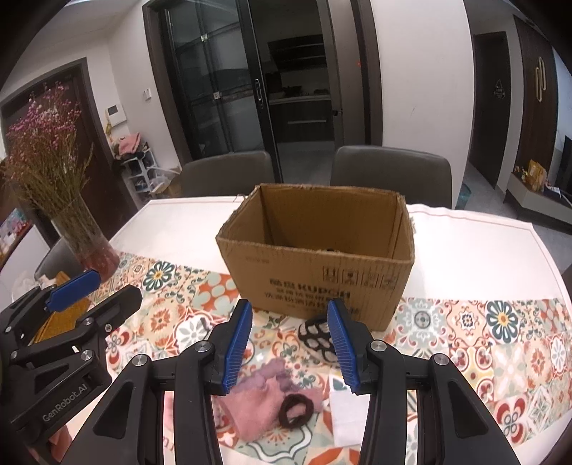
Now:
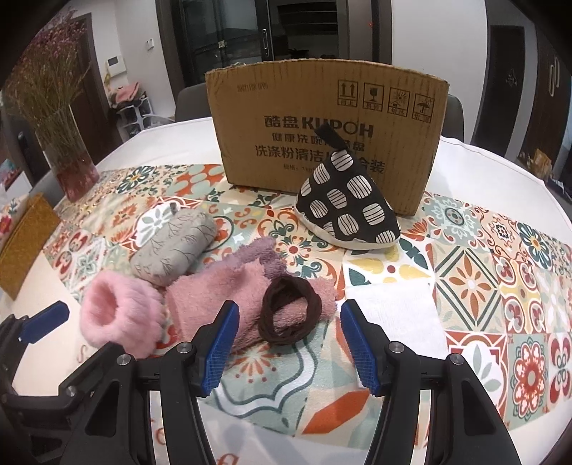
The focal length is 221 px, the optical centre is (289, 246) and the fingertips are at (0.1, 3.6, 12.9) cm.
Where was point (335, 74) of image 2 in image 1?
[321, 263]
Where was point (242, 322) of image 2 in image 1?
[269, 418]
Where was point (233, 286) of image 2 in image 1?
[262, 398]
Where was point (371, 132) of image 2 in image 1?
[349, 295]
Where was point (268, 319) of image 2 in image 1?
[283, 415]
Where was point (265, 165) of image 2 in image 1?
[272, 301]
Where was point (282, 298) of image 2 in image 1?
[291, 404]
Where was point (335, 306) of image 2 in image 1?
[322, 404]
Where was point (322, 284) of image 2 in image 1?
[315, 392]
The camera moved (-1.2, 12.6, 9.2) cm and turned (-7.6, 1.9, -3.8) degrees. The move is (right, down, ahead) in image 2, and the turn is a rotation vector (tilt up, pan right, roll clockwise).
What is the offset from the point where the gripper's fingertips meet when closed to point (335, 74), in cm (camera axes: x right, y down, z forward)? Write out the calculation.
Same point in image 1: (321, 263)
Lens distortion: too large to triangulate
Estimated depth ≈ 13.3 cm
Right of the camera ≈ 3.7 cm
Down from the camera ≈ -13.7 cm
From the fingertips = (right, down, depth) - fingertips = (3.7, -13.7, 13.3) - (0.1, 3.6, 12.9) = (3.6, -17.3, 0.4) cm
Between the fingers? no
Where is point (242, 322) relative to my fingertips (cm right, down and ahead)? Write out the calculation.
Same point in image 1: (269, 418)
Lens distortion: too large to triangulate
Estimated depth ≈ 13.9 cm
Right of the camera ≈ -3.1 cm
Down from the camera ≈ 5.0 cm
From the fingertips = (right, down, depth) - fingertips = (-3.1, 5.0, 13.9) - (0.1, 3.6, 12.9) = (-3.2, 1.4, 1.0) cm
Between the fingers? maybe
